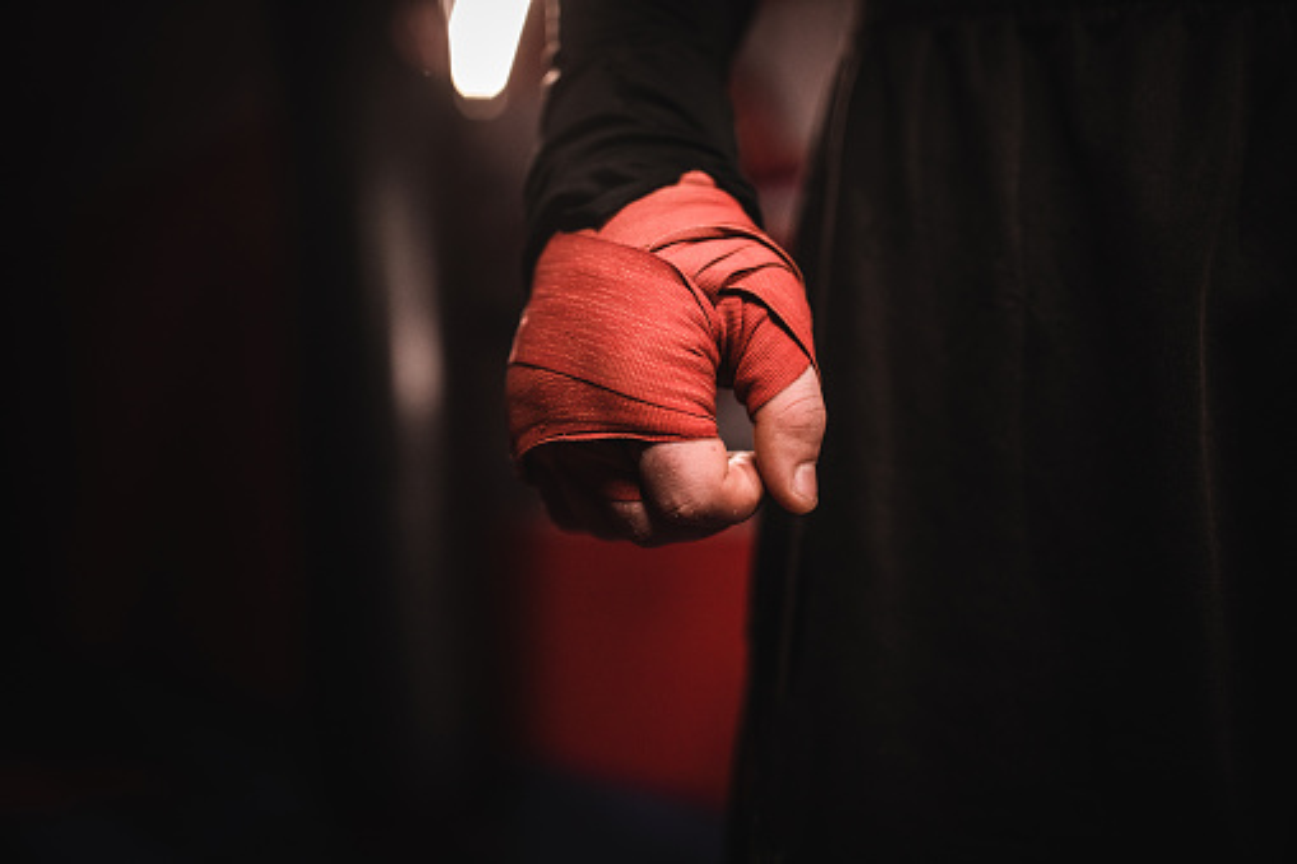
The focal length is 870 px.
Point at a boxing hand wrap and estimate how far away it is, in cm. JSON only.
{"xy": [656, 322], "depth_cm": 31.0}
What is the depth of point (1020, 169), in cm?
41.0
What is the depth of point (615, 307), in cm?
31.8
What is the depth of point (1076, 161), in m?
0.407
